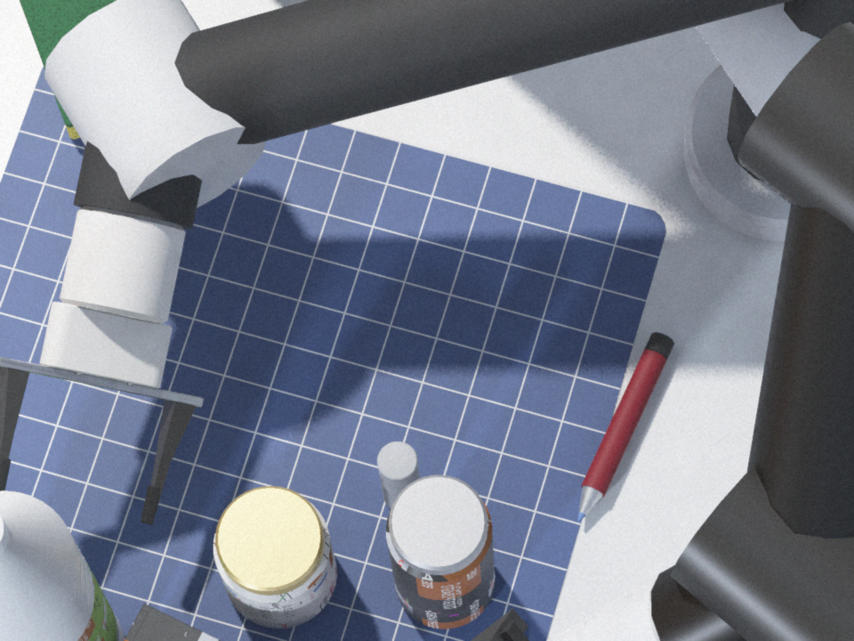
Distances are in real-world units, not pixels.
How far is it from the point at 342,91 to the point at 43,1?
32.1 centimetres

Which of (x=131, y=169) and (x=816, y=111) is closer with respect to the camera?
(x=816, y=111)

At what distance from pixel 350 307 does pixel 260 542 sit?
8.42 inches

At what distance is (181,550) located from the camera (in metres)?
2.045

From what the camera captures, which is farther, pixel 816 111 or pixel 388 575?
pixel 388 575

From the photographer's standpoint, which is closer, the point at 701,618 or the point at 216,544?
the point at 701,618

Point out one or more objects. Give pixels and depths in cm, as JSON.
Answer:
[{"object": "jar", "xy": [275, 557], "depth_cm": 194.3}]

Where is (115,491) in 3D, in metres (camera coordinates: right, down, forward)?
(-0.203, 0.112, 2.060)

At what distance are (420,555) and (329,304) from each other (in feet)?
0.871

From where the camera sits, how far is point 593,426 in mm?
2063

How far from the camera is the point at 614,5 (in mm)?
1864

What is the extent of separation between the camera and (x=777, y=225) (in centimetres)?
207.0

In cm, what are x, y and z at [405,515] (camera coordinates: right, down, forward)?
(-1.3, 11.7, 189.4)

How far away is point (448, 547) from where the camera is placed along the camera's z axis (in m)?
1.887

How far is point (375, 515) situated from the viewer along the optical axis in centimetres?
204.9

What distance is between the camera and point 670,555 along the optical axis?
2034 millimetres

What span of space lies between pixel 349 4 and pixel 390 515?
0.310 metres

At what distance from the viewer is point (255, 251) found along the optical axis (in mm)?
2110
